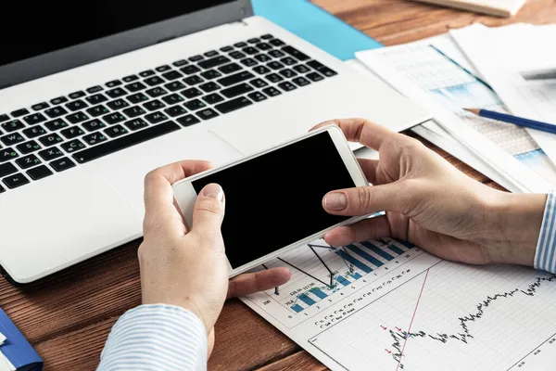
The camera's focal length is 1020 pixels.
[request] how far away is the laptop key at pixel (124, 142) from the camera in this shot
(a) 34.8 cm
(b) 129.4 cm
(c) 53.9 cm
(d) 83.5 cm
[reply] d
[request] how far away is the smartphone from the camera in this shot
(a) 72.9 cm
(b) 145.5 cm
(c) 579.4 cm
(d) 290.4 cm
[reply] a
[request] Please check if the smartphone's width goes beyond 17 cm.
(a) No
(b) Yes
[reply] a
